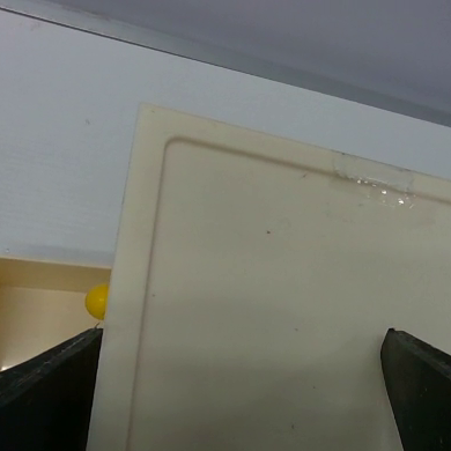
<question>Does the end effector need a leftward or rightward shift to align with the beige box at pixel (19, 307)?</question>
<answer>left</answer>
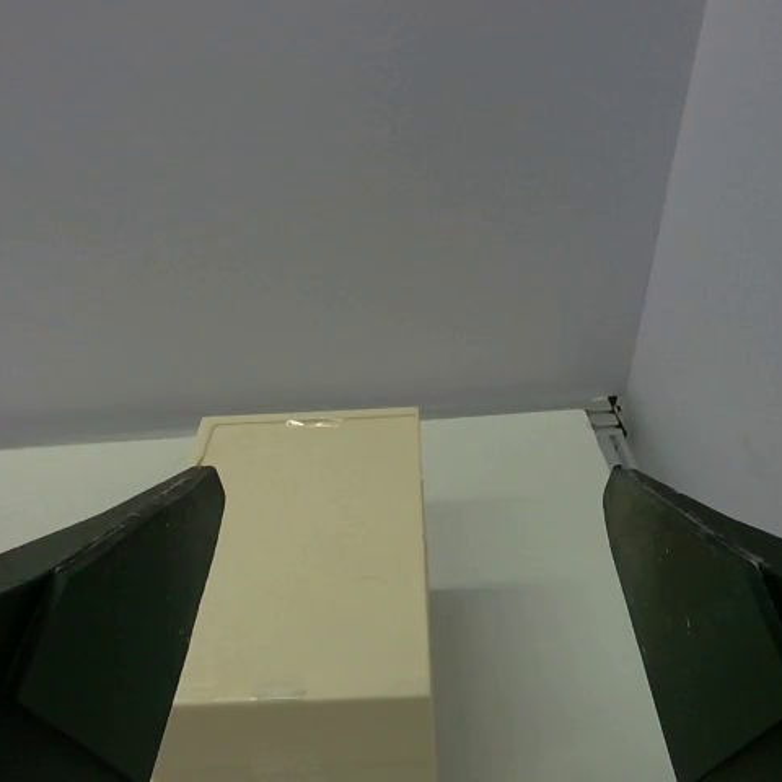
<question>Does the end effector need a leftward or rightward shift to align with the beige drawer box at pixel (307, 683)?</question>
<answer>left</answer>
